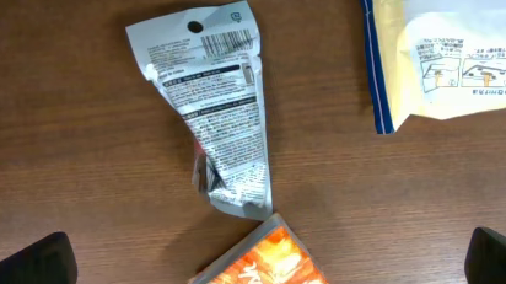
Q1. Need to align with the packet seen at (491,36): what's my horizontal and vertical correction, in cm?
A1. 13.3 cm to the right, 0.7 cm up

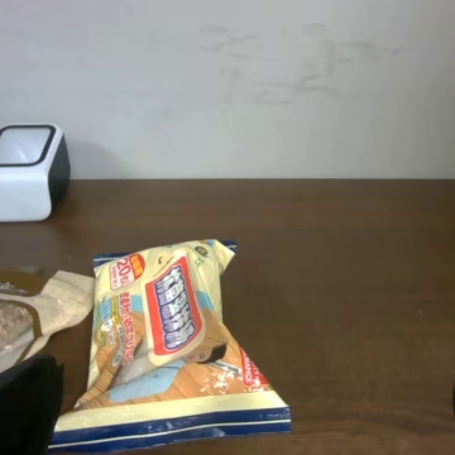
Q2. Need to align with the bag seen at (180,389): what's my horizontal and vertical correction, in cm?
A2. 4.4 cm to the left, 11.1 cm down

